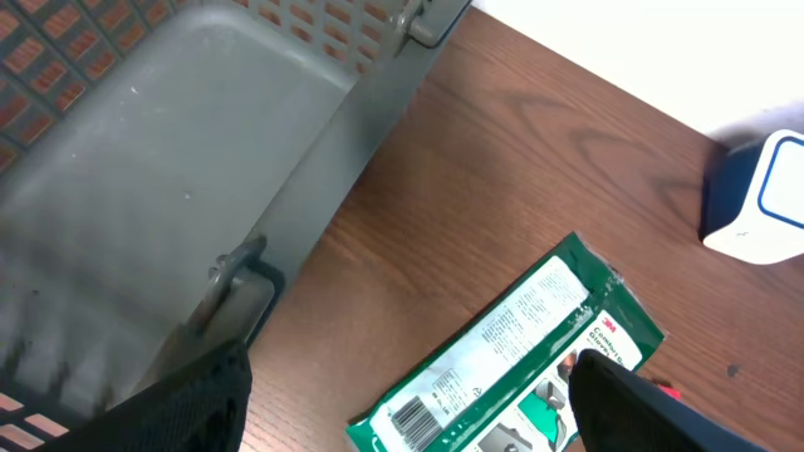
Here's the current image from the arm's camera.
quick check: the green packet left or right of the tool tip right
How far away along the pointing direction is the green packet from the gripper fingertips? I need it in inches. ~7.1 inches
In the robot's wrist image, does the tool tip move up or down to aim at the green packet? down
